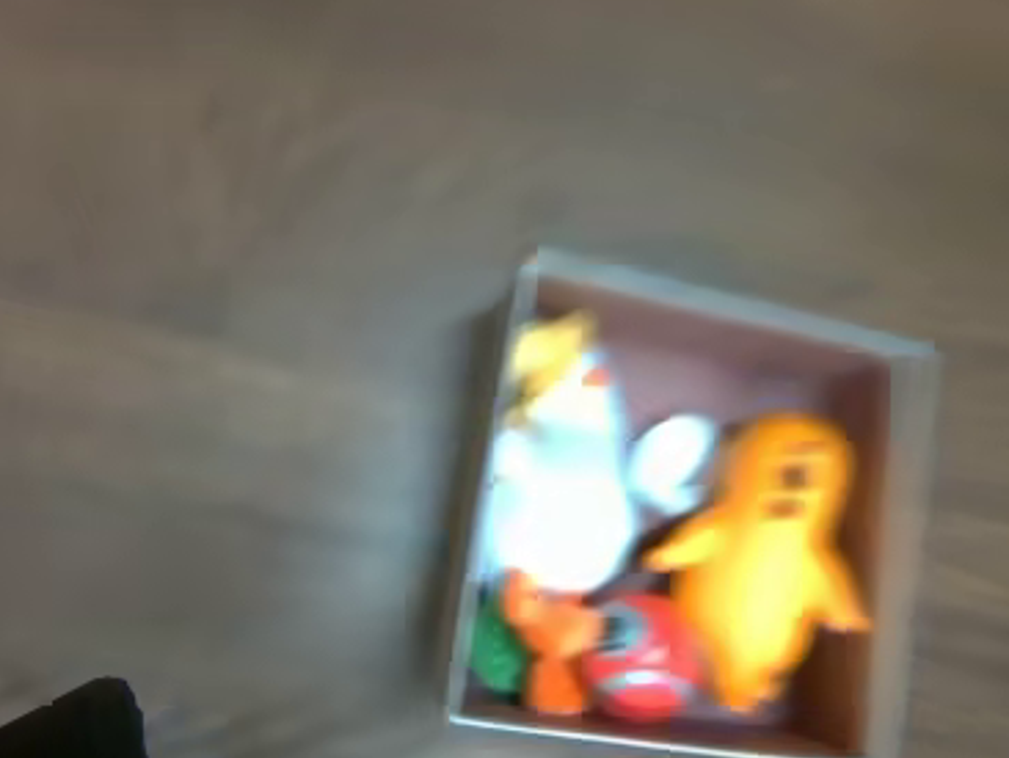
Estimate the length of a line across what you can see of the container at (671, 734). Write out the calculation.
Physical span ~ 19.9 cm
Edges: (658, 749), (718, 292)
Span in the image = sqrt((718 - 658)**2 + (749 - 292)**2) = 461 px
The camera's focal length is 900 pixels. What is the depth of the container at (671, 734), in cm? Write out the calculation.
Depth = focal length * physical span / span in the image = 900 * 19.9 / 461 = 38.9 cm
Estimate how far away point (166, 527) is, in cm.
40.5
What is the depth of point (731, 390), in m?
0.490
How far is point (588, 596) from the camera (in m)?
0.434
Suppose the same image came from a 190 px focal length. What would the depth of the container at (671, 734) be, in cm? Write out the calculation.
Depth = focal length * physical span / span in the image = 190 * 19.9 / 461 = 8.2 cm
